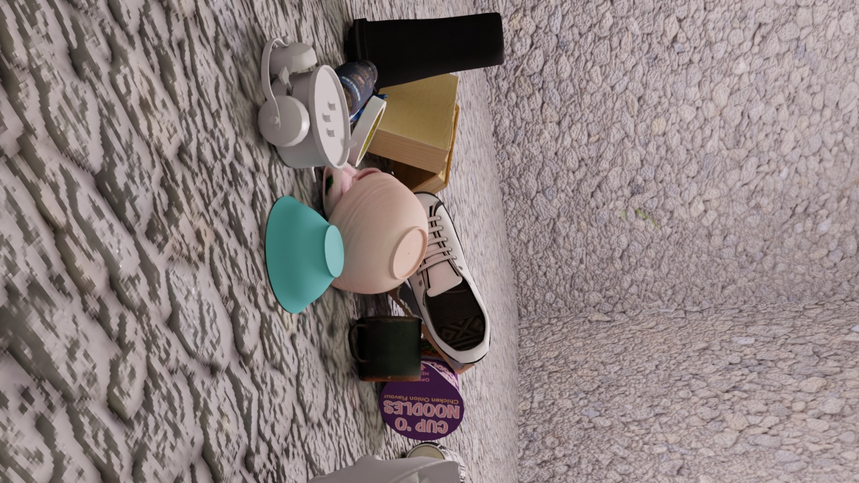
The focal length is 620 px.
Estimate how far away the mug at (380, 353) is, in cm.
80.0
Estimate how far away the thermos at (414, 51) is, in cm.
89.1
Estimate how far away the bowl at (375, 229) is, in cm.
73.3
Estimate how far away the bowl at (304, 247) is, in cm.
63.2
